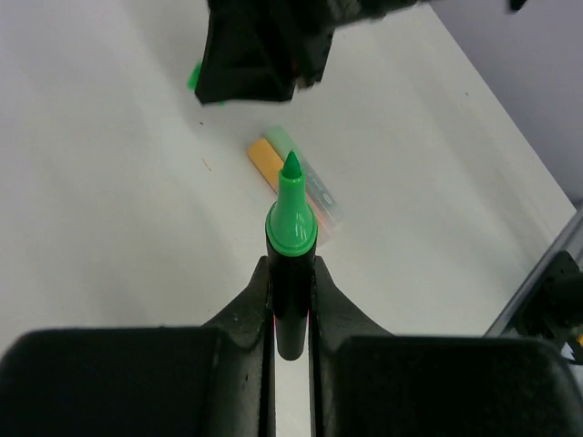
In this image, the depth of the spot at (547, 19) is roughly 60.9 centimeters.
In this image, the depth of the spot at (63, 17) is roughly 31.7 centimeters.
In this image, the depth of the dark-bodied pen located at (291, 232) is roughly 11.1 centimeters.
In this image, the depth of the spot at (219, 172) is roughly 32.9 centimeters.
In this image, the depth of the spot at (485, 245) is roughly 46.9 centimeters.
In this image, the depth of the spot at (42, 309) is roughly 23.0 centimeters.
